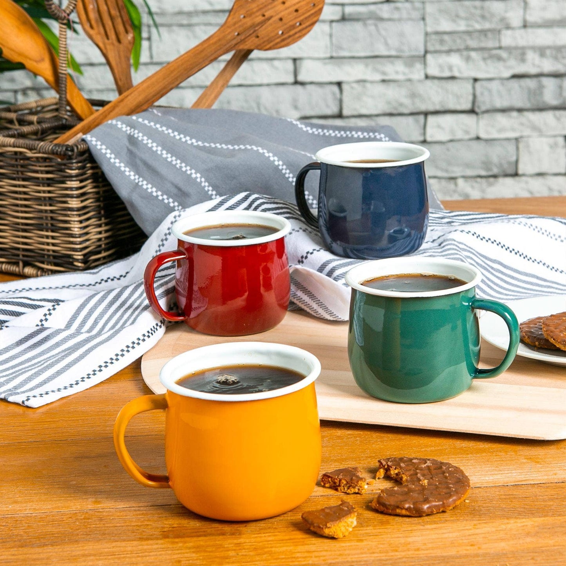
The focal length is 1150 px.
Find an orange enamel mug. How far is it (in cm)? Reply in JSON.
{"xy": [234, 435], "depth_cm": 66.0}
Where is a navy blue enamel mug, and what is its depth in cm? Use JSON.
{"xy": [368, 198], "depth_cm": 92.8}
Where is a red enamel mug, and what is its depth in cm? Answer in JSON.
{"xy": [226, 275], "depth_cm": 89.0}
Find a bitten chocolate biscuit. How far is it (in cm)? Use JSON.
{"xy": [420, 487], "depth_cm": 69.4}
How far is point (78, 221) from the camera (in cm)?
105.5
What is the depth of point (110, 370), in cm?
86.1
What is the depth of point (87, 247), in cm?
107.4
